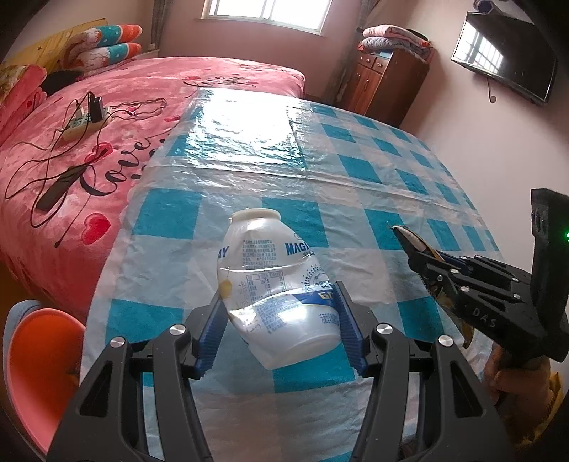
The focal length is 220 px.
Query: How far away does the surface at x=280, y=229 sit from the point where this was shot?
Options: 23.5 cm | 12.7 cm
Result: 12.7 cm
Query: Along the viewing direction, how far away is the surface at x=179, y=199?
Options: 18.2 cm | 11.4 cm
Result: 18.2 cm
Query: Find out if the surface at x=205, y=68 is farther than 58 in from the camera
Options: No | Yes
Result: No
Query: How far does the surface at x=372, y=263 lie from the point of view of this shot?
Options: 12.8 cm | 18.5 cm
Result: 18.5 cm
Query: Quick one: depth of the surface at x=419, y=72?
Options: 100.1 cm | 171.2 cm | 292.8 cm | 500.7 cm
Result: 100.1 cm
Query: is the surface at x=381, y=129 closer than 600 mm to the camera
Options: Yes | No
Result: Yes
